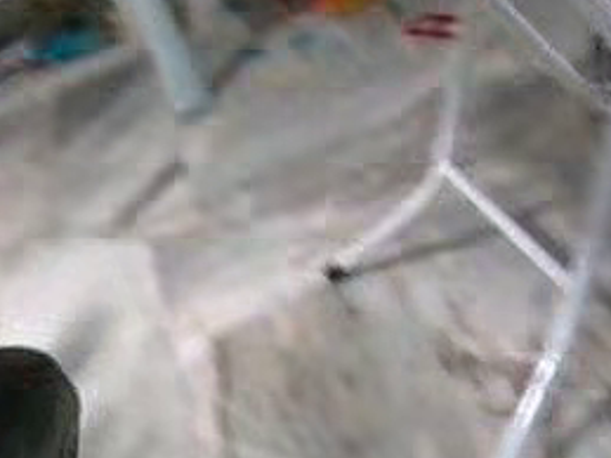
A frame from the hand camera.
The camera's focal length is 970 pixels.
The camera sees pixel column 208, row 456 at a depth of 124.2 centimetres.
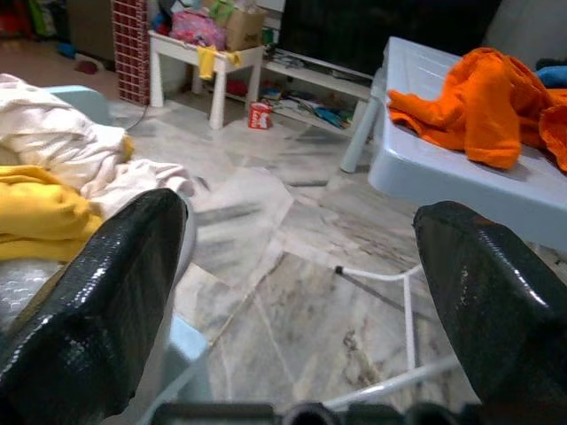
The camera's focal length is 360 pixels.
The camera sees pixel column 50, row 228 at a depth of 33.8 centimetres.
